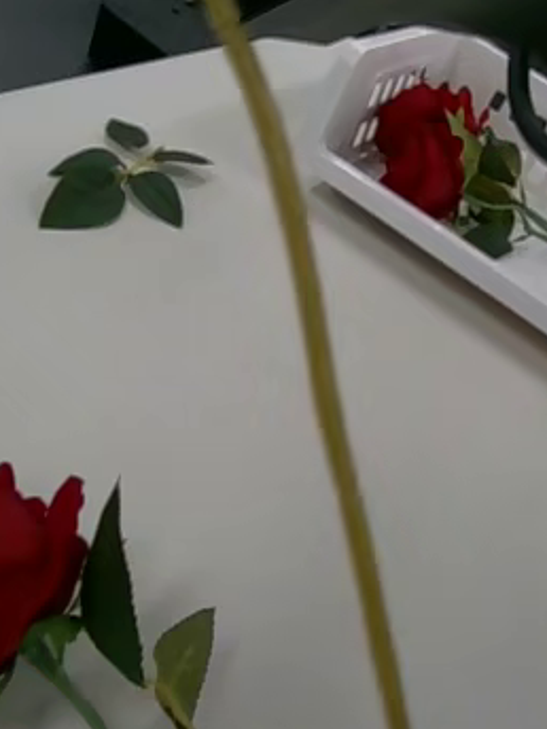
Camera-to-spot at pixel 191,621 range?
1: 535 mm
2: 339 mm
2
From the spot at pixel 393,454, how far is the spot at pixel 96,3?
1: 2572 mm
2: 760 mm
3: 4731 mm
4: 1398 mm
1
Looking from the camera, how much further away is the spot at pixel 217,196 than the spot at pixel 435,450?
1: 119 mm
2: 59 mm
1
